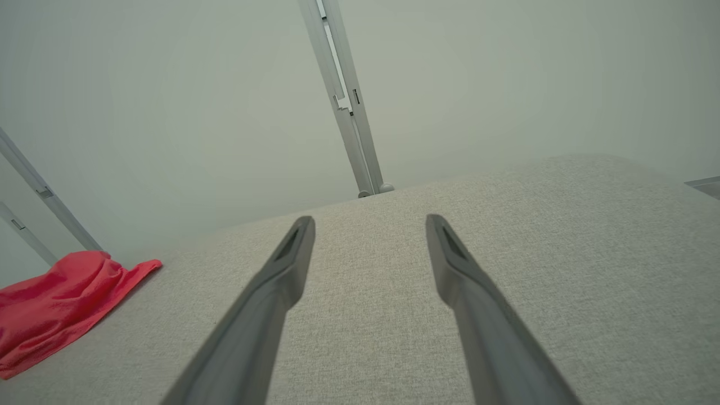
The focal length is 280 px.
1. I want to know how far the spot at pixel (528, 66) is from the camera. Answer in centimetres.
61 centimetres.
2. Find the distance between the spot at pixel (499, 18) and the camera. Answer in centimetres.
57 centimetres.
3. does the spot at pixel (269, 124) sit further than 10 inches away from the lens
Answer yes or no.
Yes.
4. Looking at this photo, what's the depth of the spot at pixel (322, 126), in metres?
0.71 metres.
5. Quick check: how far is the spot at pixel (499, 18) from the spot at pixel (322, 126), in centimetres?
45 centimetres.
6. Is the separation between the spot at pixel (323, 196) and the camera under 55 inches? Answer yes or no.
Yes.
